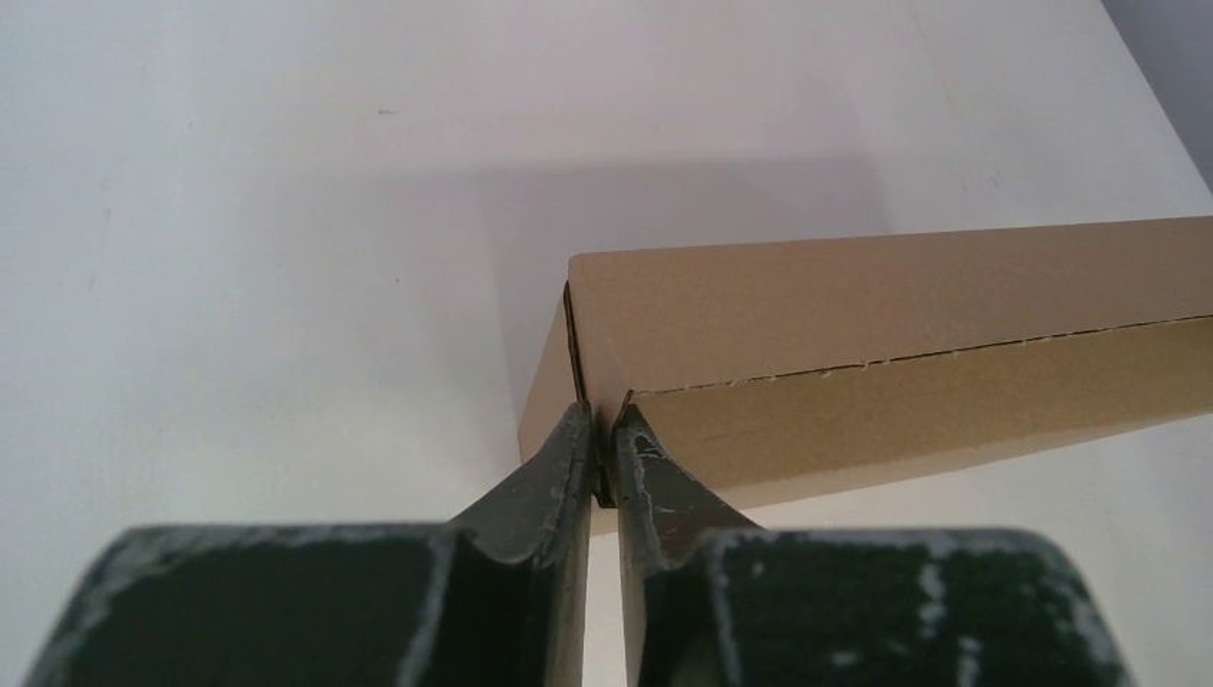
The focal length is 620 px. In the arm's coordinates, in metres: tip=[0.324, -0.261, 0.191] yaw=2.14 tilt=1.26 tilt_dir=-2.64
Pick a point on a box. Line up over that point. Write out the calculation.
Box: at (684, 337)
Spot straight below the gripper: (603, 418)
Error right in the image: about 0.015 m
Error up in the image: about 0.016 m
Image right, in the arm's axes = (cos(yaw), sin(yaw)) = (cos(2.14), sin(2.14)) = (-0.539, 0.842)
Image up, in the arm's axes = (-sin(yaw), cos(yaw)) = (-0.842, -0.539)
Move = error right * image right + error up * image up = 0.015 * (-0.539, 0.842) + 0.016 * (-0.842, -0.539) = (-0.022, 0.004) m
Target = tip + move = (0.324, -0.261) + (-0.022, 0.004) = (0.302, -0.257) m
Distance to move = sqrt((-0.022)^2 + 0.004^2) = 0.022 m
Lined up to begin with (within 0.02 m)? 0.022 >= 0.02, so no
